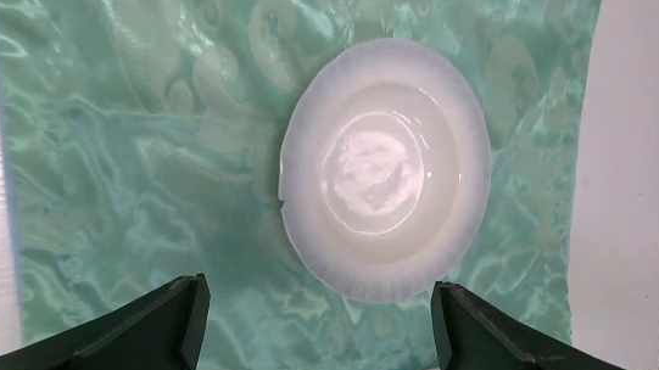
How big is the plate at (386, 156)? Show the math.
Actual size ≈ 20.5 cm
Edge pixels: (384, 39), (384, 302)
Apparent size = 302 − 39 = 263 px
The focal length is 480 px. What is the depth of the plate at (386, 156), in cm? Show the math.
Distance from the camera = focal length × actual size ÷ apparent size = 480 × 20.5 ÷ 263 = 37.4 cm
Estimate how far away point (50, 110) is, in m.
0.286
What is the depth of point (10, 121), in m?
0.278
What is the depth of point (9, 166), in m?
0.281
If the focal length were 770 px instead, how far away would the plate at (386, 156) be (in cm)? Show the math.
Distance from the camera = focal length × actual size ÷ apparent size = 770 × 20.5 ÷ 263 = 60.0 cm
